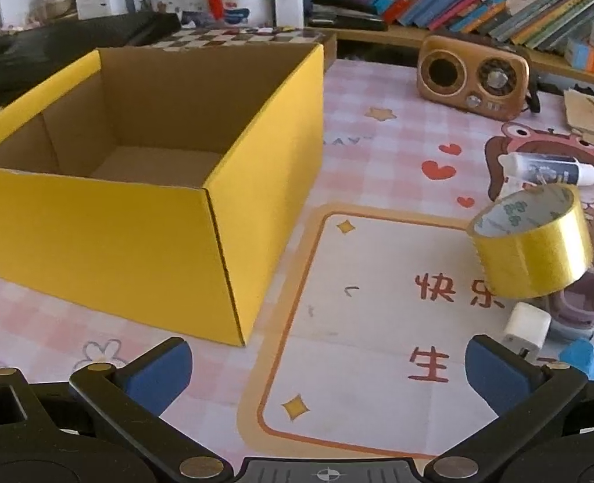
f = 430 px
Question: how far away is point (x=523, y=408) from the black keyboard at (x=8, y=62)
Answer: 944 mm.

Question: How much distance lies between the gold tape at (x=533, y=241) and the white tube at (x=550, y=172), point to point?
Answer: 165 mm.

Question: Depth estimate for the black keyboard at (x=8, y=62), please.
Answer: 669 mm.

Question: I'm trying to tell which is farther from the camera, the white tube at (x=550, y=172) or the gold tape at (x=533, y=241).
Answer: The white tube.

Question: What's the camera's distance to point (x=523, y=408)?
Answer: 72 mm.

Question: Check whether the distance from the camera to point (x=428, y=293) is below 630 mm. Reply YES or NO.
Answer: YES.

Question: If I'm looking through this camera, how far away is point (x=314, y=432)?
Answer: 216 mm.

